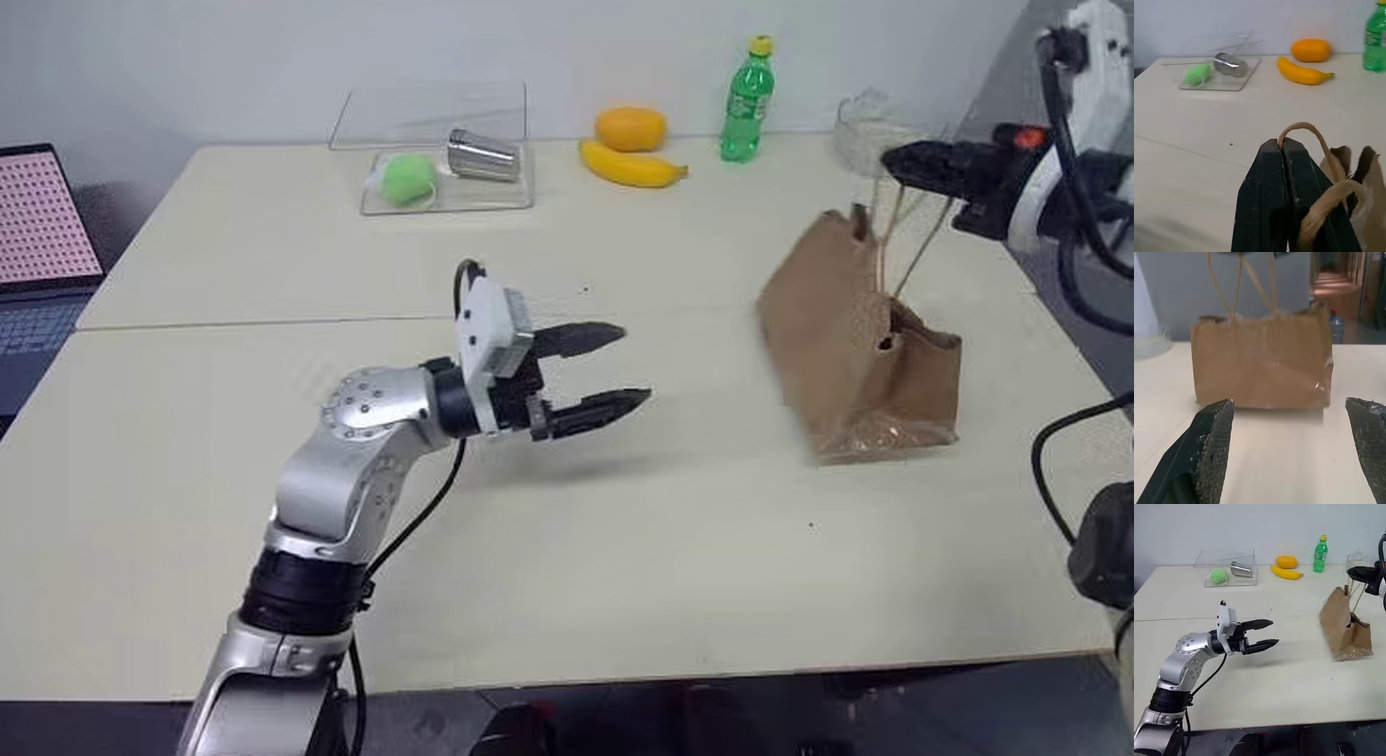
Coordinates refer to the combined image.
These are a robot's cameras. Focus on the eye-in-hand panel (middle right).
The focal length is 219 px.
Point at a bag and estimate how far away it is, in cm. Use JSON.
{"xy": [1263, 362], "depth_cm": 30.4}
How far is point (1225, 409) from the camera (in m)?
0.09
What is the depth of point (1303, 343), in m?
0.29
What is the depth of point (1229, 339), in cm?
30.7
